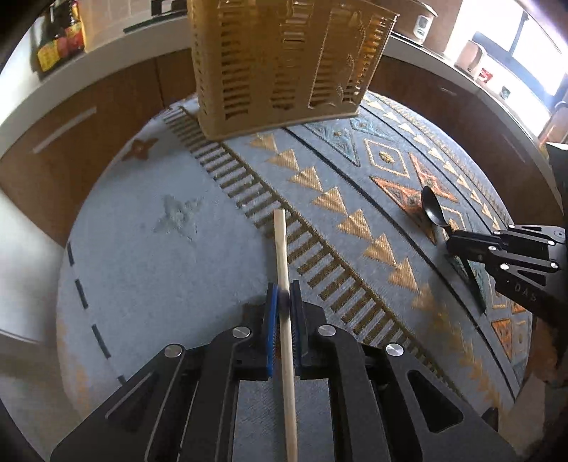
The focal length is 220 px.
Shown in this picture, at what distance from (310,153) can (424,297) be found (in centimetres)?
15.9

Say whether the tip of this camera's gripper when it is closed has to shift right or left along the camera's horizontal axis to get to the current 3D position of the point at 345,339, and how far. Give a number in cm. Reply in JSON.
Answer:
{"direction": "right", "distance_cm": 2.4}

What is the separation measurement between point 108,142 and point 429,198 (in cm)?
44.9

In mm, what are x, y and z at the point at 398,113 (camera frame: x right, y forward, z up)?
(176, 263, 188)

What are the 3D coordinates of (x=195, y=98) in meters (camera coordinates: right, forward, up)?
(-0.116, 0.228, 0.180)

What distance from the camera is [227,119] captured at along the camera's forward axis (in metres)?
0.17

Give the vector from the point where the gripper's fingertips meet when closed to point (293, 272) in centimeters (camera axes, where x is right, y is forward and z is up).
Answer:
(0.6, 1.0, 1.1)

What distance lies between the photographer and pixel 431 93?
45.0cm

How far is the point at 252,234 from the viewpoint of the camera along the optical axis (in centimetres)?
14.9

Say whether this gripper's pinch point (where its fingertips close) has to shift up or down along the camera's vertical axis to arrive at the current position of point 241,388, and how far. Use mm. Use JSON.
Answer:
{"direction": "down", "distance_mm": 56}

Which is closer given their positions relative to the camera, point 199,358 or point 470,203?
point 199,358

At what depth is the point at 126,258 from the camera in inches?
5.07

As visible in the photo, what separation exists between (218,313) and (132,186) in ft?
0.44

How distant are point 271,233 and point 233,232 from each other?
0.086 ft

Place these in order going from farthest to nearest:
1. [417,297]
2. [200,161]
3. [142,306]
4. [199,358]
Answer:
1. [200,161]
2. [417,297]
3. [142,306]
4. [199,358]

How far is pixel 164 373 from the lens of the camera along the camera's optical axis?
54mm

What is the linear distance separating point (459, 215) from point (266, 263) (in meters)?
0.22

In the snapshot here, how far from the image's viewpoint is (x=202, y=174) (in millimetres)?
166

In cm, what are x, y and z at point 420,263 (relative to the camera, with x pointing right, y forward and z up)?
(11.3, 15.5, -2.3)

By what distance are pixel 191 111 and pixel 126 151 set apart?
87mm

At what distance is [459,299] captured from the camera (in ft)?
0.47

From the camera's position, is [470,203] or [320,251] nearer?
[320,251]

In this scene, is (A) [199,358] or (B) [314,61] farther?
(B) [314,61]

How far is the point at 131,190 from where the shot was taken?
0.15 m

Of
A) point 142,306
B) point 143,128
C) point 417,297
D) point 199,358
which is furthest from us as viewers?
point 143,128

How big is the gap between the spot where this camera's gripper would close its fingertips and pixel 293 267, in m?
0.02

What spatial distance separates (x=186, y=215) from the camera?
14.9 centimetres
